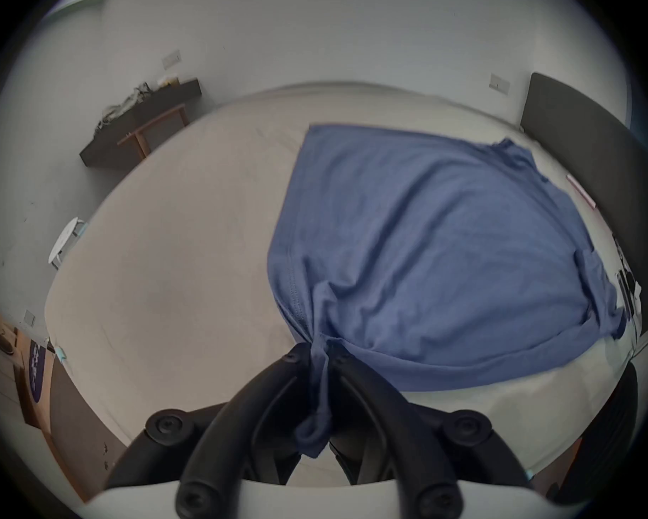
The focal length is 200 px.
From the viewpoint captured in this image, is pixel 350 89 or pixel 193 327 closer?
pixel 193 327

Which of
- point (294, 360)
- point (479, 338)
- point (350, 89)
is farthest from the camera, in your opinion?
point (350, 89)

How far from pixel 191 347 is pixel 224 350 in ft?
0.113

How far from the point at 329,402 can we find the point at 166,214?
338mm

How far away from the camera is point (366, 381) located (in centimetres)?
7.0

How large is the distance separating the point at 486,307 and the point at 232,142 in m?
0.546

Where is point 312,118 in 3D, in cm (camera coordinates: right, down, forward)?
(-3.0, -37.5, 45.3)

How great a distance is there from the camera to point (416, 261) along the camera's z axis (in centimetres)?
17.7

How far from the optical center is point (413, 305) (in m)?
0.150

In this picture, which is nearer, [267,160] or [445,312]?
[445,312]

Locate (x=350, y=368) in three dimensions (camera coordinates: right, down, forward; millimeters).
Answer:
(12, 47, 79)

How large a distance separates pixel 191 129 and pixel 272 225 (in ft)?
2.589

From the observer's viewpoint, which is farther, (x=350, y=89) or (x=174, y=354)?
(x=350, y=89)

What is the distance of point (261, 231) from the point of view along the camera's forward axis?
0.214 m

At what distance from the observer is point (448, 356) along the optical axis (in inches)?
4.91

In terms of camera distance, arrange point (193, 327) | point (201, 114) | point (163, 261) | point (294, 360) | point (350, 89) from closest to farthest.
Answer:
point (294, 360)
point (193, 327)
point (163, 261)
point (350, 89)
point (201, 114)

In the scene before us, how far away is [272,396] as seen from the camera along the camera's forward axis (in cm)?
6.1

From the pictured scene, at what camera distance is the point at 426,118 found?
476 mm

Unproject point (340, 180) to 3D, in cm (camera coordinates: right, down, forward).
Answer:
(2.3, -10.7, 26.1)

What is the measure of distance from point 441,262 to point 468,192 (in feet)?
0.553

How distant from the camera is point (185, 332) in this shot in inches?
5.84

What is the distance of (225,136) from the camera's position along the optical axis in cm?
43.7

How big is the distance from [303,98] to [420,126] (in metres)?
0.509
